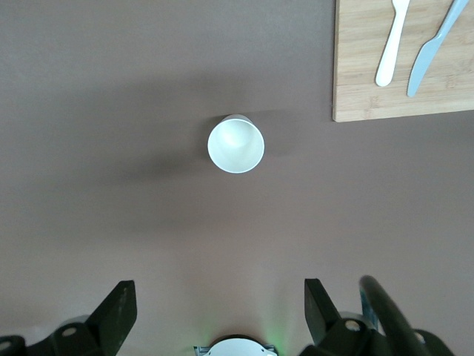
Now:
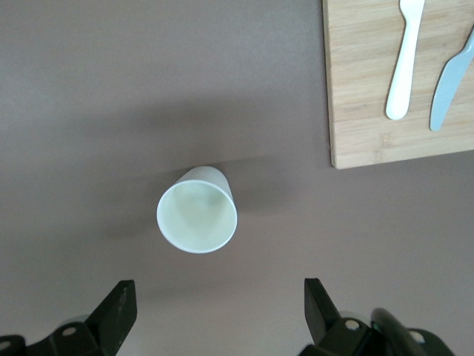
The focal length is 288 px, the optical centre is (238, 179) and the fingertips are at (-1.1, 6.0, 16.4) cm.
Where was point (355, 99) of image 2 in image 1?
[353, 69]
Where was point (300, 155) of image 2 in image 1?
[309, 110]
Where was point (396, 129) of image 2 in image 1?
[382, 94]
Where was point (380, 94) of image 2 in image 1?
[372, 66]
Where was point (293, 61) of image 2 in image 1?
[310, 37]
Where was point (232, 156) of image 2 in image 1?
[259, 108]
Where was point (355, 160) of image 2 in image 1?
[350, 116]
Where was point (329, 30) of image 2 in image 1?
[340, 15]
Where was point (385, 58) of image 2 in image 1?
[378, 39]
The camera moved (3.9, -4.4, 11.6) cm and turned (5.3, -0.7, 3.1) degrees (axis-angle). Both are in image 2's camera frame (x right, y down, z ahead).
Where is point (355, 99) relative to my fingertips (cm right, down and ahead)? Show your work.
In image 1: (353, 69)
Lens distortion: small
Corrected for the turn = (353, 69) rotated by (-5.3, 0.7, -3.1) degrees = (348, 92)
Shift in x = 348 - 355 = -7 px, too small to triangulate
Depth: about 29.8 cm
Right of the camera = (x - centre x) * depth / focal length = (355 - 238) * 29.8 / 288 = 12.1 cm
Down from the camera = (y - centre y) * depth / focal length = (99 - 179) * 29.8 / 288 = -8.3 cm
Offset = (right, down, depth) - fingertips = (12.1, -8.3, 29.8) - (-1.1, 6.0, 16.4) = (13.2, -14.3, 13.4) cm
Between the fingers? no
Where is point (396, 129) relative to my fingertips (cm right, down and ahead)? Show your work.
In image 1: (382, 94)
Lens distortion: small
Corrected for the turn = (382, 94) rotated by (-5.3, 0.7, -3.1) degrees = (379, 114)
Shift in x = 379 - 396 = -17 px
Pixels from centre = 379 - 238 = 141 px
Depth = (focal length * move right - pixels from centre * move ahead) / shift = (288 * 3.9 - 141 * 11.6) / (-17) = (1123.2 - 1635.6) / (-17) = -512.4 / (-17) = 30.1 cm
Right of the camera: about 16.7 cm
Down from the camera: about -5.2 cm
Offset = (right, down, depth) - fingertips = (16.7, -5.2, 30.1) - (-1.1, 6.0, 16.4) = (17.8, -11.2, 13.7) cm
Between the fingers? no
